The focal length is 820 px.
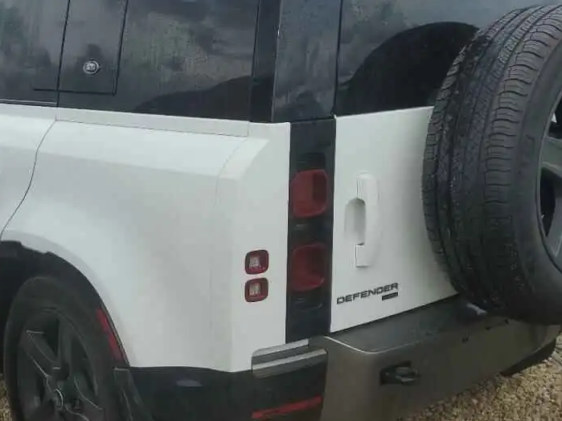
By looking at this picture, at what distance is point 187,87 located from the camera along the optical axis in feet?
7.30

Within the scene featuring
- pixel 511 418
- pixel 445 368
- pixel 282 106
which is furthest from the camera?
pixel 511 418

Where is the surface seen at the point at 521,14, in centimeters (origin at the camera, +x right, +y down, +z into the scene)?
(65, -54, 230)

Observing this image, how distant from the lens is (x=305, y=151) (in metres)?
2.08

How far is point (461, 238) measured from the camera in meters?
2.21

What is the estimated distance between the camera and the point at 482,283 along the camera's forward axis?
2252 millimetres

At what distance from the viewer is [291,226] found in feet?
6.87

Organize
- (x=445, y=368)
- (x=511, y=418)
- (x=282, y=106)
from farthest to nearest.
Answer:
(x=511, y=418) > (x=445, y=368) > (x=282, y=106)

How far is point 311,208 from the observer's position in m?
2.12

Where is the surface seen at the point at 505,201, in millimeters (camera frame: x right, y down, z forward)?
(562, -23, 2113)

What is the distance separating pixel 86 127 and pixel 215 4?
601 millimetres

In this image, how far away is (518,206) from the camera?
6.97ft

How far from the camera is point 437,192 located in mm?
2236

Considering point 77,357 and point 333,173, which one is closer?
point 333,173

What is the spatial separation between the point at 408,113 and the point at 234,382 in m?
0.88

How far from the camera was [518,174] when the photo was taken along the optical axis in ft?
6.97

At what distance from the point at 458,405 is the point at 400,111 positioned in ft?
5.69

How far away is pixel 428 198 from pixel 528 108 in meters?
0.35

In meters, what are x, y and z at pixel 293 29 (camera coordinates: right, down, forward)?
(0.03, -0.46, 2.07)

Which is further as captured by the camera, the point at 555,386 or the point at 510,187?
the point at 555,386

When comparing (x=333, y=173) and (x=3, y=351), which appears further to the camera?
(x=3, y=351)

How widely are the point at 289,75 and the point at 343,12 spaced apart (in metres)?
0.25

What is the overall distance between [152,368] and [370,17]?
1.12 metres
